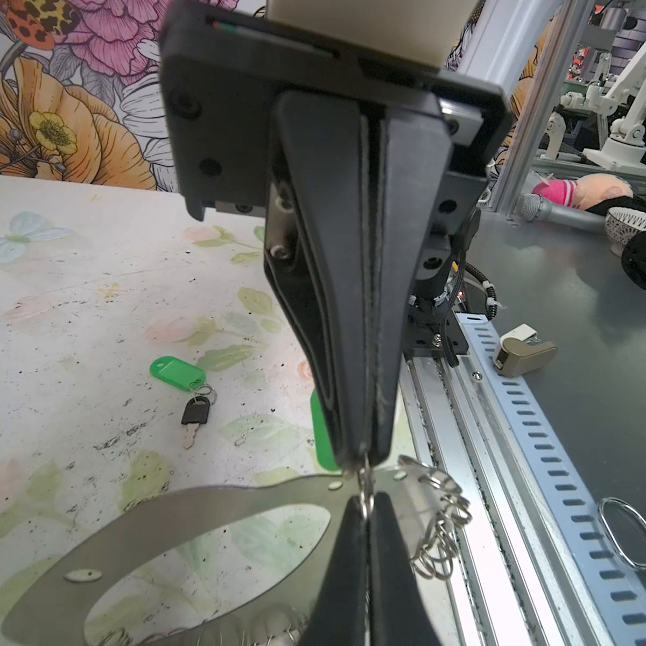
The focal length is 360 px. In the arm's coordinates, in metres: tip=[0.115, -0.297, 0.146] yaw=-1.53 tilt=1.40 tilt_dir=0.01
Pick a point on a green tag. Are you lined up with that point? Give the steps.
Green tag: pixel (175, 372)
Going straight down, the gripper lands at: (372, 517)
Gap right in the image ≈ -0.141 m
Gap up in the image ≈ 0.171 m
Image right, in the arm's axes = (cos(yaw), sin(yaw)) = (cos(-1.53), sin(-1.53)) = (0.041, -0.999)
Image up, in the arm's axes = (-sin(yaw), cos(yaw)) = (0.999, 0.041)
Move = gap right × image right + gap up × image up = -0.141 × (0.041, -0.999) + 0.171 × (0.999, 0.041) = (0.165, 0.148) m
New position = tip + move = (0.115, -0.297) + (0.165, 0.148) = (0.280, -0.149) m
Length of the move = √(0.165² + 0.148²) = 0.222 m
Lined up (within 0.02 m)? 0.222 ≥ 0.02, so no
